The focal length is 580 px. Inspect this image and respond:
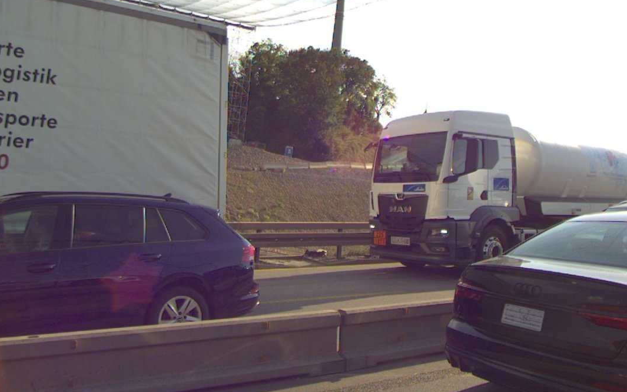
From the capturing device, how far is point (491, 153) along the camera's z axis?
12.1 meters

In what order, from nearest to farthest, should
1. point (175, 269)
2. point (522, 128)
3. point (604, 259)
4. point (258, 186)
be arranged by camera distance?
point (604, 259)
point (175, 269)
point (522, 128)
point (258, 186)

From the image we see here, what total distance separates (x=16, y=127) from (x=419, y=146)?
9328 mm

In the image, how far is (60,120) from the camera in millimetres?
7297

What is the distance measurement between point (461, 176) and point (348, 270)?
286 centimetres

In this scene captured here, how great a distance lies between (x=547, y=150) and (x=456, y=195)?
3447 mm

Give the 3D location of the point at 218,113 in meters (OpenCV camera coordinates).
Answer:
(-1.42, -1.17, 8.56)

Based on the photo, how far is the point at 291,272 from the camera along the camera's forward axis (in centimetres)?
1111

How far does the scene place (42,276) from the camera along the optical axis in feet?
15.5

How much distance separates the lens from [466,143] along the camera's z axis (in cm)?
1130

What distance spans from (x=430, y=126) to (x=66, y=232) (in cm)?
808

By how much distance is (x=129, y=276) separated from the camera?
5140mm

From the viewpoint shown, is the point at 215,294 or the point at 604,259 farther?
the point at 215,294

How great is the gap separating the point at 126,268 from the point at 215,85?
161 inches

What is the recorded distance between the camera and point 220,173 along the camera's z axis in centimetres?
876

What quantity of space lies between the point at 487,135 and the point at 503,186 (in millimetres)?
1108

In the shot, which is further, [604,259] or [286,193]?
[286,193]

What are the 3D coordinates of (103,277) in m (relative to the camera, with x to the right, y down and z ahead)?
(-1.88, 0.71, 5.08)

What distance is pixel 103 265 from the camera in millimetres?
4928

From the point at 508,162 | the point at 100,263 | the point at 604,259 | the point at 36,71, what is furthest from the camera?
the point at 508,162

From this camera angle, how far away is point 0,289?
178 inches

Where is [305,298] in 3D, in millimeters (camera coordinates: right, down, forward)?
(-112, 1428, 8414)

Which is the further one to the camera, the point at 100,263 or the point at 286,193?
the point at 286,193
